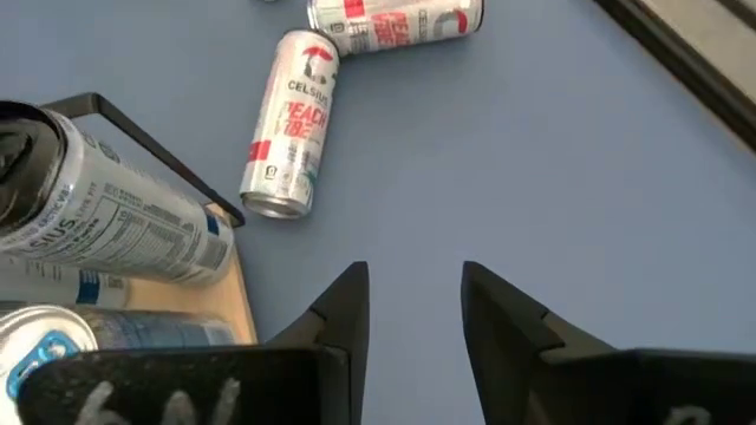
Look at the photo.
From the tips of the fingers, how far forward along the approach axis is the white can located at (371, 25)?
~275mm
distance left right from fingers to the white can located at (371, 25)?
21mm left
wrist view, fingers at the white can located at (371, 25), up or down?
up
